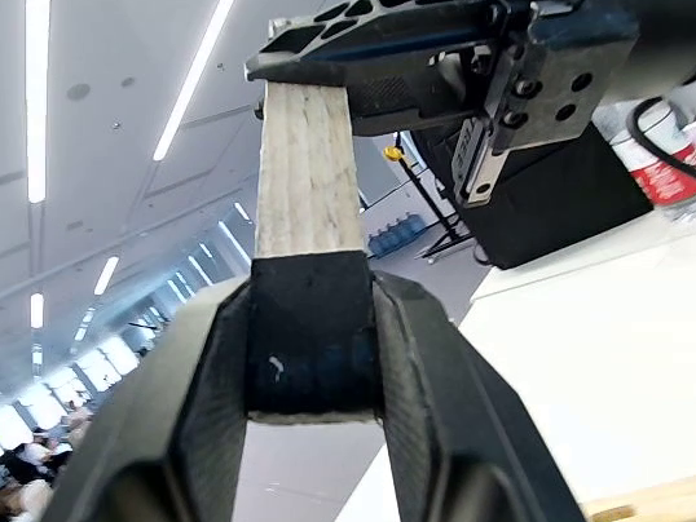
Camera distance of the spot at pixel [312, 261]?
0.094 m

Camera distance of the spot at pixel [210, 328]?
0.067 m

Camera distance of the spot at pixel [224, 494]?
0.070 m

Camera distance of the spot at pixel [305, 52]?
0.134 m

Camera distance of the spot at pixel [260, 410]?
0.079 m

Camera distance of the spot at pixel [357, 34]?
0.134 m

